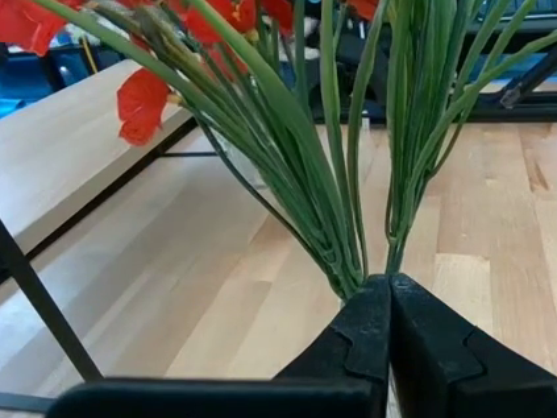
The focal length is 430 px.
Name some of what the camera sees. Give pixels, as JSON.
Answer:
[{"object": "upright stems", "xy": [352, 150]}]

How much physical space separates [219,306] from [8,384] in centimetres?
17.0

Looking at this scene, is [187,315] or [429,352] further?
[187,315]

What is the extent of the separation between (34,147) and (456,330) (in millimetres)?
380

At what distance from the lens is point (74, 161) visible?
0.331m

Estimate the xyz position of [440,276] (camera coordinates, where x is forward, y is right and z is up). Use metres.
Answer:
(0.358, 0.142, -0.059)

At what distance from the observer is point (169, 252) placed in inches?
18.62

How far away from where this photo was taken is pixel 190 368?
1.095 ft

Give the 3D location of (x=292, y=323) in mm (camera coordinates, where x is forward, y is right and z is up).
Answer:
(349, 13, -94)

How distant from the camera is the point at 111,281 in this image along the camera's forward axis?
1.475ft

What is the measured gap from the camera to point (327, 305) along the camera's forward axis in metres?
0.360

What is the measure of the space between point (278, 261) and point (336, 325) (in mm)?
349

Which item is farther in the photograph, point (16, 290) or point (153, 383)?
point (16, 290)

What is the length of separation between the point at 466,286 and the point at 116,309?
315 mm

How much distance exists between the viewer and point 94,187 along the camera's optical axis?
301 millimetres

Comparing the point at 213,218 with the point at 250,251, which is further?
the point at 213,218

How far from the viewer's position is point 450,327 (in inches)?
2.79

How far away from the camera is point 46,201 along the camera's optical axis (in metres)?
0.280
